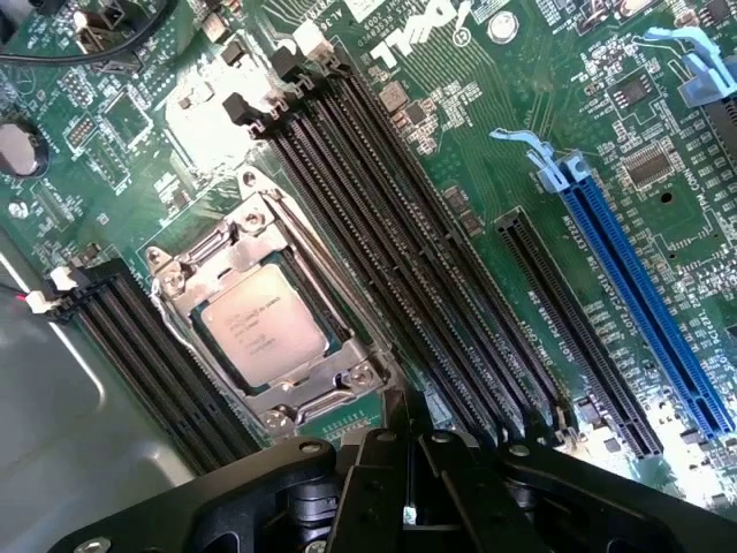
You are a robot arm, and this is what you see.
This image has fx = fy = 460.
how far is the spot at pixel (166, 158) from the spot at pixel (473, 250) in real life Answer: 118 mm
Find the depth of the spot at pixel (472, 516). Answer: 76 mm
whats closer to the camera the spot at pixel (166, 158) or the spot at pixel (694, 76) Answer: the spot at pixel (694, 76)
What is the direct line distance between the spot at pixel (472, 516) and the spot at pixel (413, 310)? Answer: 86 mm
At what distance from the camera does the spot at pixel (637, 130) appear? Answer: 126 mm
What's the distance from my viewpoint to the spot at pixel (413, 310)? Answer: 157 mm
